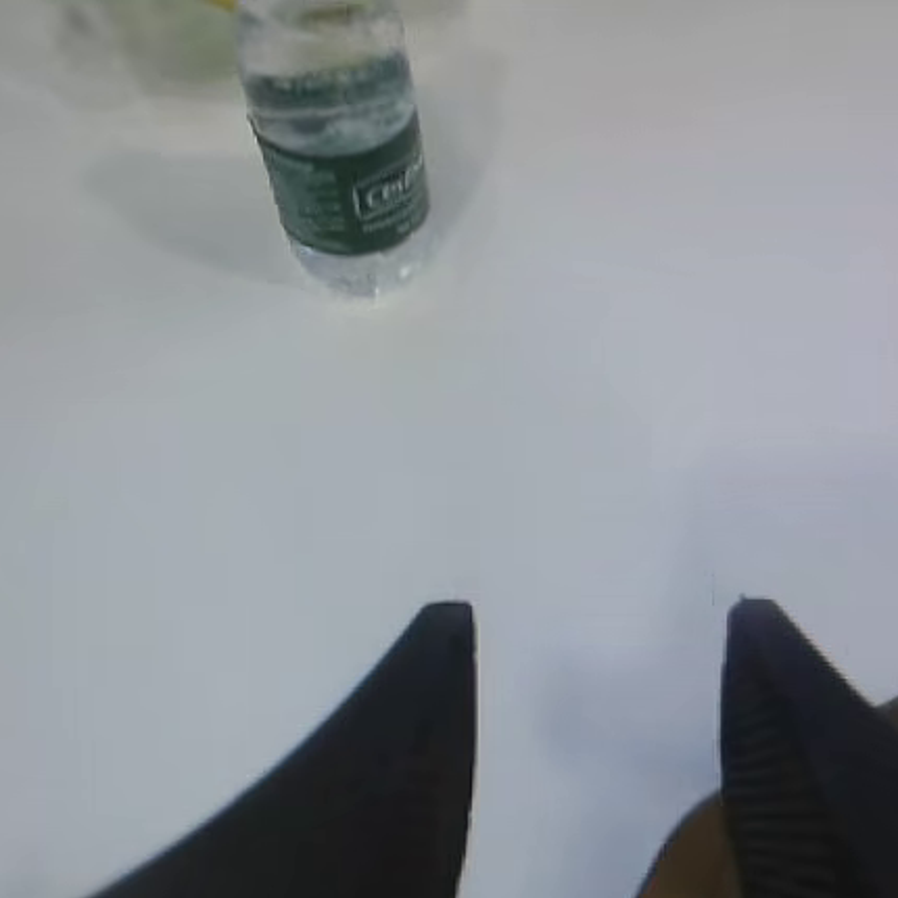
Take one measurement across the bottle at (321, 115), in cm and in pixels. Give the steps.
True size ≈ 5.7 cm
Endpoints: (254, 128), (414, 99)
Size in pixels = √((414 − 254)² + (128 − 99)²) = 163 px
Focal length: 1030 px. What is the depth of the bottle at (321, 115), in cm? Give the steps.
Distance from the camera = focal length × true size ÷ size in pixels = 1030 × 5.7 ÷ 163 = 36.0 cm
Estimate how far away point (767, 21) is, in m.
0.540
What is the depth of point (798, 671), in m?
0.099
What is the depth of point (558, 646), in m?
0.349
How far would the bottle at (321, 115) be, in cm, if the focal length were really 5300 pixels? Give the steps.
Distance from the camera = focal length × true size ÷ size in pixels = 5300 × 5.7 ÷ 163 = 185.3 cm
